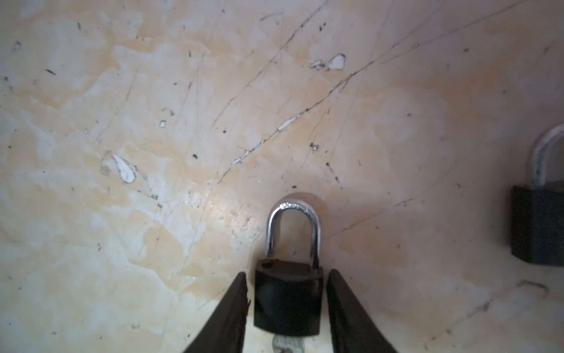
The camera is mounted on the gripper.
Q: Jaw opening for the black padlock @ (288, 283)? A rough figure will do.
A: 0.03 metres
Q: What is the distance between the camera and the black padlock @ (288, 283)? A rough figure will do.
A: 0.09 metres
